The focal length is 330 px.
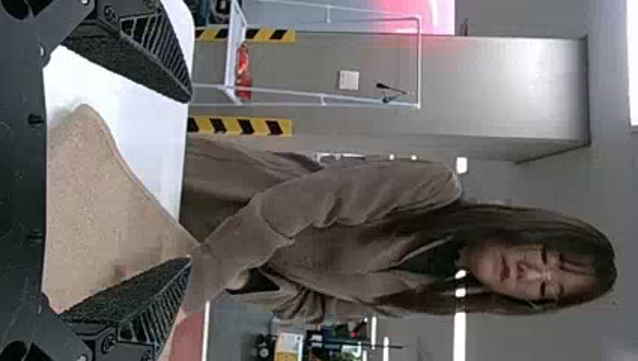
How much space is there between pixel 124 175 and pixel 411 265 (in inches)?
20.85

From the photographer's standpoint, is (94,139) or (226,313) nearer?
(94,139)

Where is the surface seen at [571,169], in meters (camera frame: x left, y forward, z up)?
(-1.706, 2.185, 0.067)

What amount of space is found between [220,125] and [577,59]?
2357mm

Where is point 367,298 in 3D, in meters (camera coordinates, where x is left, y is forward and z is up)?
(-0.098, 0.657, -0.242)

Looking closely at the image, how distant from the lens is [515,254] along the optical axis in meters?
0.587

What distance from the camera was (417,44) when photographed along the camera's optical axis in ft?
6.553

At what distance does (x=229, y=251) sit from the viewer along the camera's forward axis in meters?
0.534

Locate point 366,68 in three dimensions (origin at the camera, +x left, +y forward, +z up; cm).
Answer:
(-31.0, 213.9, 72.8)

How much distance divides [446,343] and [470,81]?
144.26 inches

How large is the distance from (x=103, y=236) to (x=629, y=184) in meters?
2.372

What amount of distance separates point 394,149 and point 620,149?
1336 mm

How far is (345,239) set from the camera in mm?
630

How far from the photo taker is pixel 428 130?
6.794ft

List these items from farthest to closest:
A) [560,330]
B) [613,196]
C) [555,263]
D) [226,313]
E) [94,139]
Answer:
1. [226,313]
2. [560,330]
3. [613,196]
4. [555,263]
5. [94,139]

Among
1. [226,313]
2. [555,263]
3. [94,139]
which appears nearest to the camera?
[94,139]

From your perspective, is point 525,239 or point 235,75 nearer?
point 525,239

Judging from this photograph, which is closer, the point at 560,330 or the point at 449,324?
the point at 560,330

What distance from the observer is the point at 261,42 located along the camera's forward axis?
218.9 centimetres

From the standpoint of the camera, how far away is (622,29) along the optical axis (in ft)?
6.039

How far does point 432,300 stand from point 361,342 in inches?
247.40

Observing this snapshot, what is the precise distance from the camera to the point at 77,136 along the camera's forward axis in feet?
1.139

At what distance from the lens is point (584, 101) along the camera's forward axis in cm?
204.8
